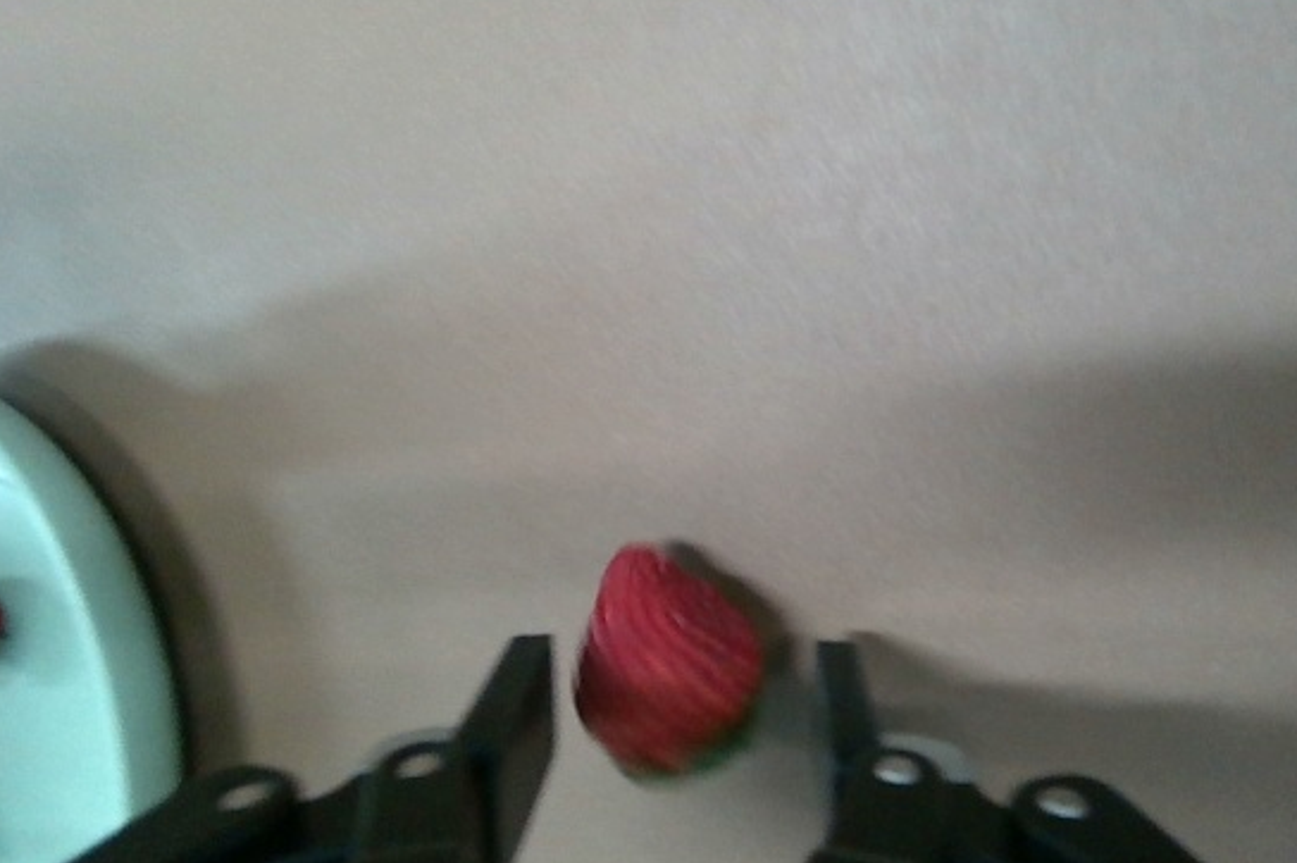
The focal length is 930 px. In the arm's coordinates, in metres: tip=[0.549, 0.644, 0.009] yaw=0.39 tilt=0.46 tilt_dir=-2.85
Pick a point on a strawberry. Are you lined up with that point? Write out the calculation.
Strawberry: pixel (671, 671)
Where the gripper would land: (686, 689)
Error right in the image ≈ 0.005 m
Error up in the image ≈ 0.010 m
Image right, in the arm's axes = (cos(yaw), sin(yaw)) = (cos(0.39), sin(0.39)) = (0.925, 0.380)
Image up, in the arm's axes = (-sin(yaw), cos(yaw)) = (-0.380, 0.925)
Move = error right × image right + error up × image up = 0.005 × (0.925, 0.380) + 0.010 × (-0.380, 0.925) = (0.001, 0.011) m
Target = tip + move = (0.549, 0.644) + (0.001, 0.011) = (0.550, 0.655) m
Length of the move = √(0.001² + 0.011²) = 0.011 m
Lined up (within 0.02 m)? 0.011 < 0.02, so yes
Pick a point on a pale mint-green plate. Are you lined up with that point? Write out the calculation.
Pale mint-green plate: pixel (82, 766)
Where the gripper would land: (686, 689)
Error right in the image ≈ -0.191 m
Error up in the image ≈ -0.058 m
Image right, in the arm's axes = (cos(yaw), sin(yaw)) = (cos(0.39), sin(0.39)) = (0.925, 0.380)
Image up, in the arm's axes = (-sin(yaw), cos(yaw)) = (-0.380, 0.925)
Move = error right × image right + error up × image up = -0.191 × (0.925, 0.380) + (-0.058) × (-0.380, 0.925) = (-0.155, -0.126) m
Target = tip + move = (0.549, 0.644) + (-0.155, -0.126) = (0.394, 0.518) m
Length of the move = √((-0.155)² + (-0.126)²) = 0.200 m
Lined up (within 0.02 m)? 0.200 ≥ 0.02, so no
